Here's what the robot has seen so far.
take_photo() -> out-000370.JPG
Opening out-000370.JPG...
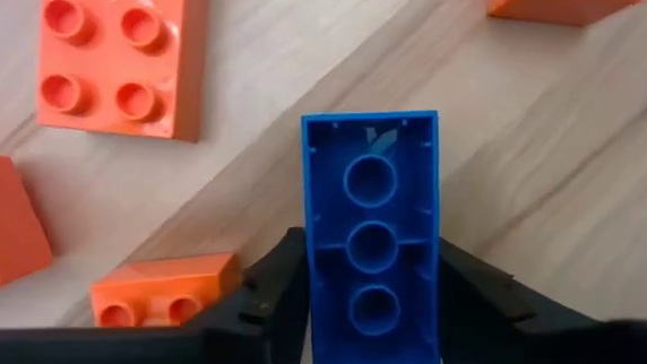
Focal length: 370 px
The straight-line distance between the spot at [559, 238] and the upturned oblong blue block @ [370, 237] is 6.3 cm.
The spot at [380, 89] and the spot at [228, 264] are 6.4 cm apart.
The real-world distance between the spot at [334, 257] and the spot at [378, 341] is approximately 2.4 cm.
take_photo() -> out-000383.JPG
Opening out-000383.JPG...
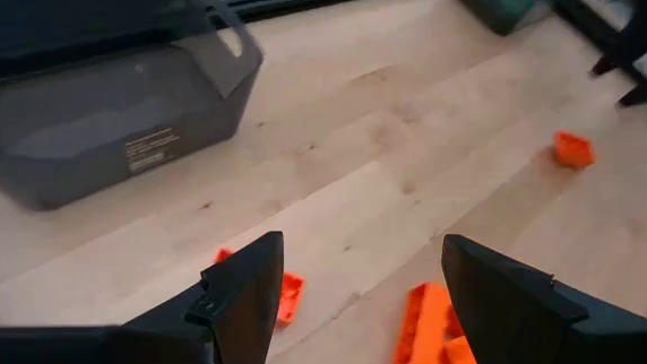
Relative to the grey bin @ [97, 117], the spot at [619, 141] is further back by 19.9 cm.
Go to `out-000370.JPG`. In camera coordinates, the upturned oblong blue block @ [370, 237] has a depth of 9.3 cm.
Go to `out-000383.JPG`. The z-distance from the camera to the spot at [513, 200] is 39.0 cm.
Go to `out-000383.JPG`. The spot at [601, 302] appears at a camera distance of 6.4 cm.
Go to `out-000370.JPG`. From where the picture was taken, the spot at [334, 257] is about 9.4 cm away.
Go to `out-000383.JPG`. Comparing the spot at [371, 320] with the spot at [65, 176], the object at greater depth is the spot at [371, 320].
